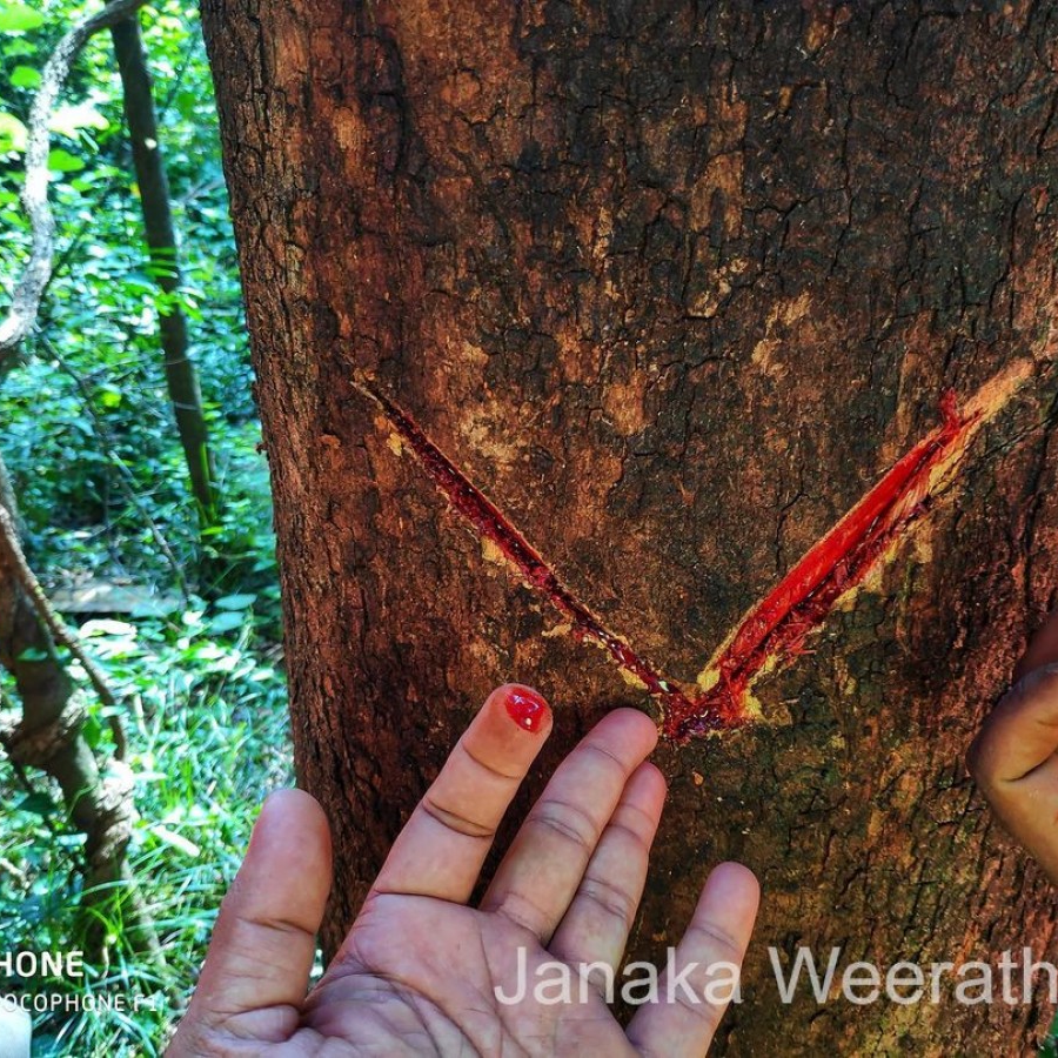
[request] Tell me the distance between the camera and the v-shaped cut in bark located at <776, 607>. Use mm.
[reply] About 364 mm
